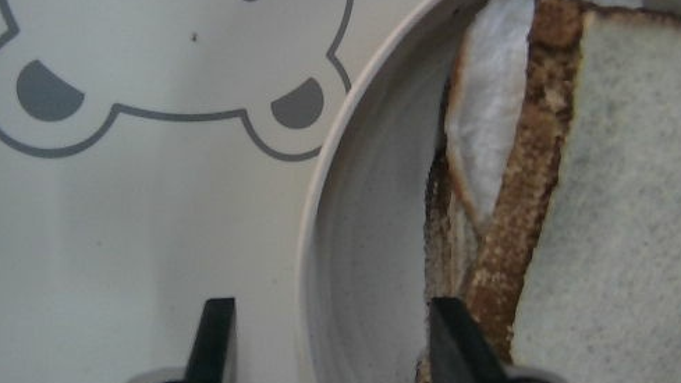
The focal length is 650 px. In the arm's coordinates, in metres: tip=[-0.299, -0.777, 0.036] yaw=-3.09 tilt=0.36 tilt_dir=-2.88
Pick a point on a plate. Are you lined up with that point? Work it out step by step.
Plate: at (362, 256)
Spot straight below the gripper: (279, 291)
Error right in the picture ≈ 0.028 m
Error up in the picture ≈ 0.008 m
Picture right, in the arm's axes = (cos(yaw), sin(yaw)) = (cos(-3.09), sin(-3.09)) = (-0.999, -0.052)
Picture up, in the arm's axes = (-sin(yaw), cos(yaw)) = (0.052, -0.999)
Move = error right × picture right + error up × picture up = 0.028 × (-0.999, -0.052) + 0.008 × (0.052, -0.999) = (-0.028, -0.009) m
Target = tip + move = (-0.299, -0.777) + (-0.028, -0.009) = (-0.327, -0.786) m
Length of the move = √((-0.028)² + (-0.009)²) = 0.029 m
Lined up (within 0.02 m)? 0.029 ≥ 0.02, so no
